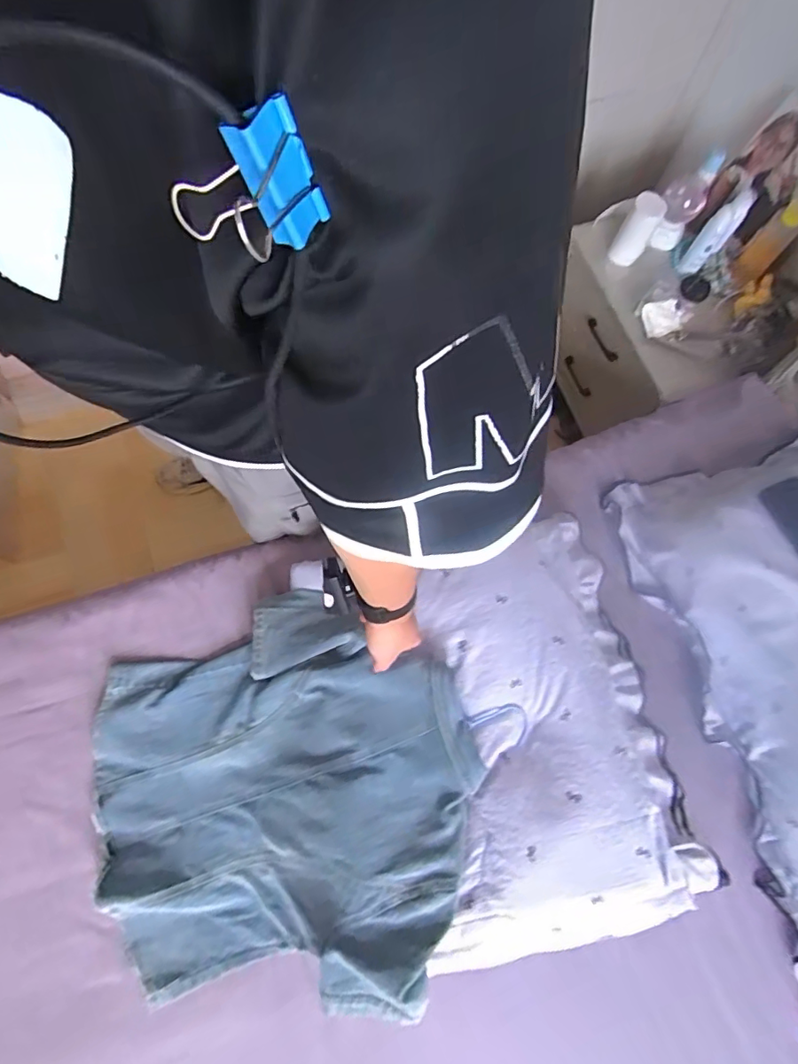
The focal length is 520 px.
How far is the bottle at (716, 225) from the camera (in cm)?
107.9
